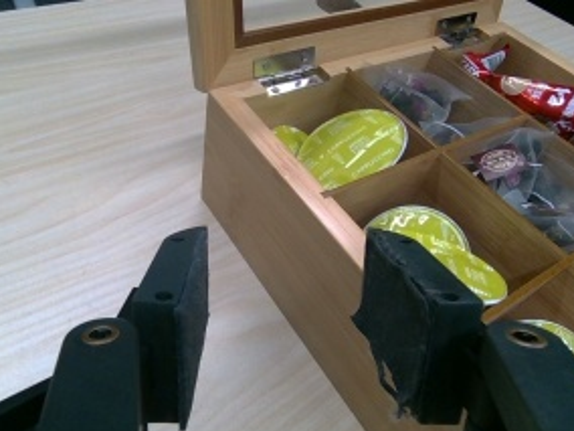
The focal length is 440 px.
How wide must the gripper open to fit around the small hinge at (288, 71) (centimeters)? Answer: 2.0 cm
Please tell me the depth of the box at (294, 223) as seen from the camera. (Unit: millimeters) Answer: 182 mm
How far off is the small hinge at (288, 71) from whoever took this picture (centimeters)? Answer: 22.6 cm
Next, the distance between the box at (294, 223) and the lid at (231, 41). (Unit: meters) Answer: 0.092 m
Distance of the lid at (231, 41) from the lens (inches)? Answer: 8.0 in
